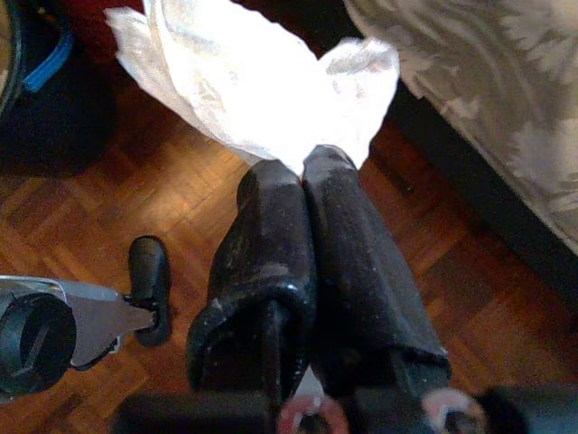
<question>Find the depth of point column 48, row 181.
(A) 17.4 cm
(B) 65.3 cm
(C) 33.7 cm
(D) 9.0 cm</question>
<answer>B</answer>
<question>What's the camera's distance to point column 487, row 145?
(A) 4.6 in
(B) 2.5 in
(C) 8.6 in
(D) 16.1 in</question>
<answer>D</answer>
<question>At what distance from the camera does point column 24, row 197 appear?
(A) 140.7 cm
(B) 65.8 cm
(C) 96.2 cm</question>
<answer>B</answer>
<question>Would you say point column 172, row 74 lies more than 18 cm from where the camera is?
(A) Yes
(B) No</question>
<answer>B</answer>
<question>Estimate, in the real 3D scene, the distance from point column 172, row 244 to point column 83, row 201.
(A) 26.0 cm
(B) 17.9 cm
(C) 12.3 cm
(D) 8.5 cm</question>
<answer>B</answer>
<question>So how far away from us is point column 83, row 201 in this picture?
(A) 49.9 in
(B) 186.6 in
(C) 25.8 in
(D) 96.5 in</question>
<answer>C</answer>
